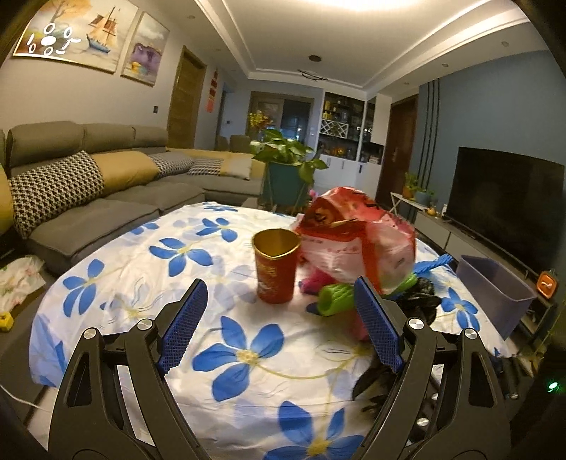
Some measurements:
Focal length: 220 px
| lens-to-green wrapper seen at <336, 299> distance | 8.2 inches |
| the flowered tablecloth seen at <142, 283> distance to camera | 8.7 inches |
| spatial distance pixel <419, 81> to the red paper cup seen at <276, 269> | 153.4 inches |
| the red paper cup seen at <276, 269> depth (from camera) | 9.3 inches |
| sensor-to-crumpled black bag seen at <421, 297> distance | 8.1 inches |
| estimated depth of pixel <361, 107> | 166.2 inches |
| depth order the red-and-white plastic bag seen at <357, 241> vs the potted plant seen at <290, 166> - farther | the potted plant |
